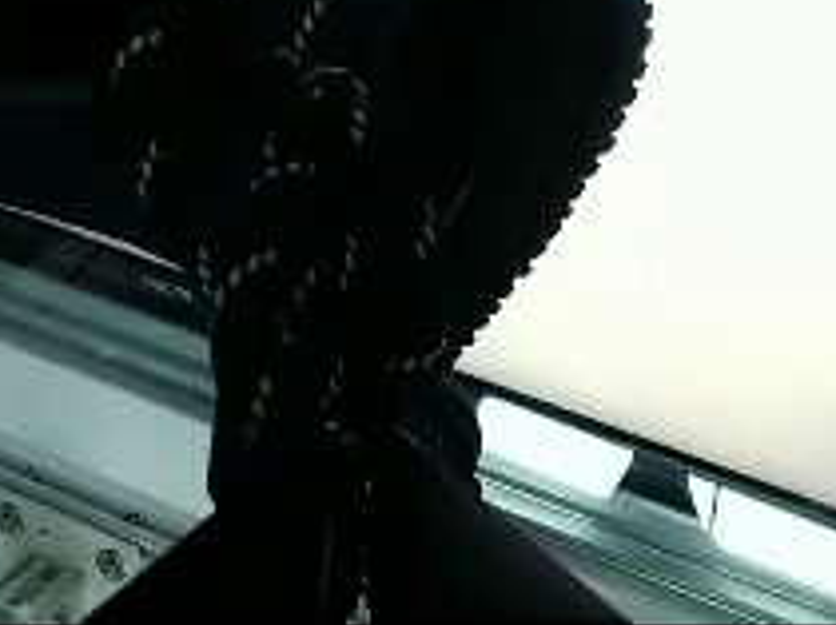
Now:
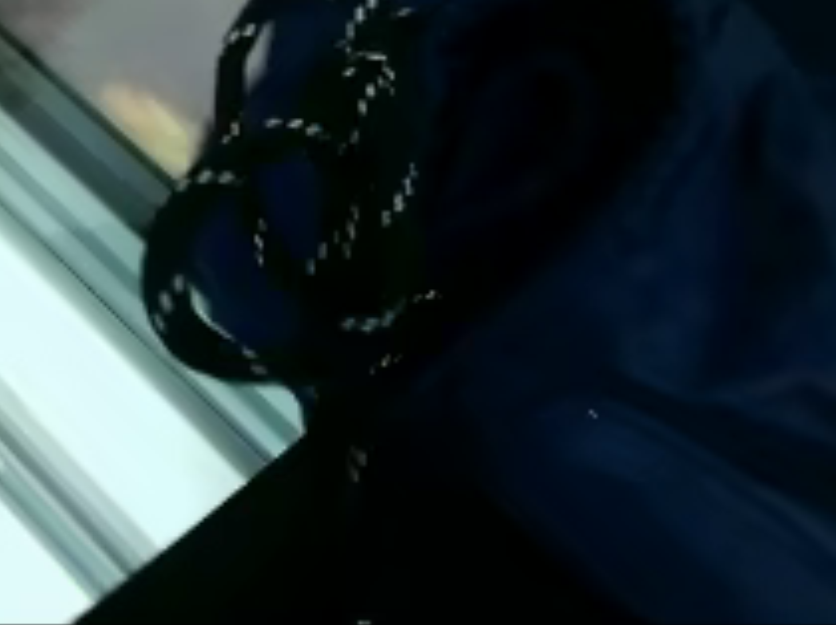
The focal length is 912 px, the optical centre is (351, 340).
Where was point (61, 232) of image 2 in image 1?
out of view
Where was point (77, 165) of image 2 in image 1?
out of view
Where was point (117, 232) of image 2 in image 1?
out of view
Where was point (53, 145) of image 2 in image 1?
out of view
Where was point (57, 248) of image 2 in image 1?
out of view
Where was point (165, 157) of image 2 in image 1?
out of view
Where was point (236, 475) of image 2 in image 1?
out of view
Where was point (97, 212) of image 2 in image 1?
out of view
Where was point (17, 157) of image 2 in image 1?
out of view
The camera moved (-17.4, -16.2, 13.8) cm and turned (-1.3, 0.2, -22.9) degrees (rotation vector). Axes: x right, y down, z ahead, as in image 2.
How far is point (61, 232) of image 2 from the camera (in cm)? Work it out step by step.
In image 1: out of view, so can't triangulate
Depth by eye ≈ 47.4 cm
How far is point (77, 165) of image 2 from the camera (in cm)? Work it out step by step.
In image 1: out of view, so can't triangulate
Depth by eye ≈ 46.7 cm
